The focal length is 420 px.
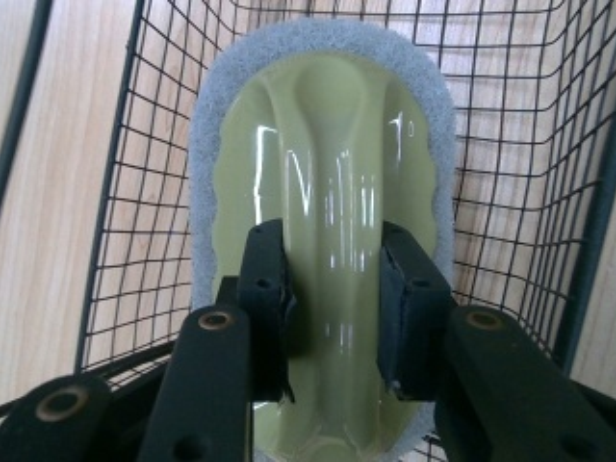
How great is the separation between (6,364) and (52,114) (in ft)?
0.573

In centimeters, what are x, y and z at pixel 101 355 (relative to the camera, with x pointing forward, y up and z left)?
(24.9, -7.6, 12.8)

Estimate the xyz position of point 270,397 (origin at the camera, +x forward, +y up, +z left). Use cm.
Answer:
(8.0, -3.2, 0.7)

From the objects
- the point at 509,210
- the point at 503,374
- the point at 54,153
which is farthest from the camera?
the point at 54,153

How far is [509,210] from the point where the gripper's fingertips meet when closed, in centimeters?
10.1

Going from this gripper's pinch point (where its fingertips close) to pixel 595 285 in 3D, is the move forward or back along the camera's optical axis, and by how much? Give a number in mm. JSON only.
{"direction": "forward", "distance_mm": 52}

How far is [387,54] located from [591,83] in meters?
0.100

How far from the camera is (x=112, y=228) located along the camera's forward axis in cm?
24.4

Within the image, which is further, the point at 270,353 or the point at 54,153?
the point at 54,153

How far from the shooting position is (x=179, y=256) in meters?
0.226

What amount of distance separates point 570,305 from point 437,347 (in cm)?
3.7

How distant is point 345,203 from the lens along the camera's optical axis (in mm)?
88

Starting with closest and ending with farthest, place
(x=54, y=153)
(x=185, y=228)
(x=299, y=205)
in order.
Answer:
(x=299, y=205)
(x=185, y=228)
(x=54, y=153)

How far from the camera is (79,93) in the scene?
0.838 feet

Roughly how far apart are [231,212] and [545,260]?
5.14 inches

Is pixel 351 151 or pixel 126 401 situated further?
pixel 351 151

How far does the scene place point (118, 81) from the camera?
9.66 inches

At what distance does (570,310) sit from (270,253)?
2.65 inches

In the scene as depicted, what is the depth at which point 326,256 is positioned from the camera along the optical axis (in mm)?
88

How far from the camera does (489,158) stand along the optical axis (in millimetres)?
177

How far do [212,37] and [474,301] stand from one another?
0.612 ft

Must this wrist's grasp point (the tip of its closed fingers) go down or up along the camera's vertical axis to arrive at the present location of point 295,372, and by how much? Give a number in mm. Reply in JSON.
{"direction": "down", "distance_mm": 23}

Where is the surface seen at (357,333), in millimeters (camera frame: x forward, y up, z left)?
(88, -22, -10)

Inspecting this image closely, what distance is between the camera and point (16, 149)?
27.3 cm

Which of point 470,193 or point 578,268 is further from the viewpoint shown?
point 470,193

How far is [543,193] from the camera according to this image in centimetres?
17.2

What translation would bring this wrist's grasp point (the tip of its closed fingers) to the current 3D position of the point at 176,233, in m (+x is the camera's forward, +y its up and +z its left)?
(0.112, 0.006, 0.075)
